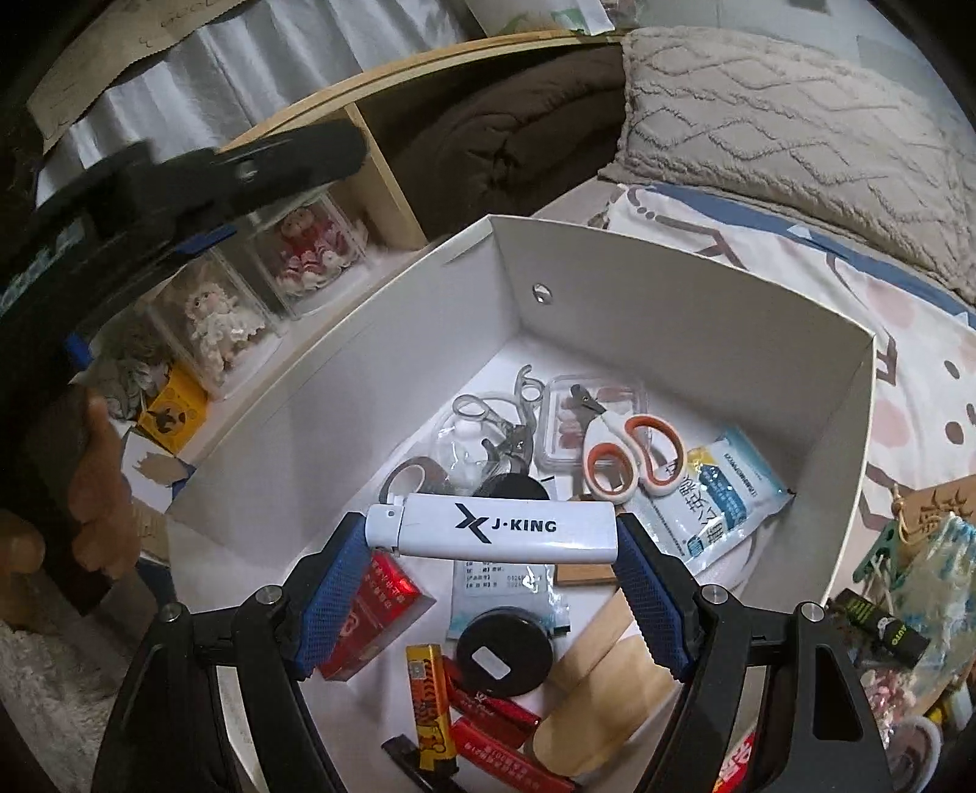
For a 0.007 m opening, is the white lighter narrow enough? (Y/N)
Answer:
N
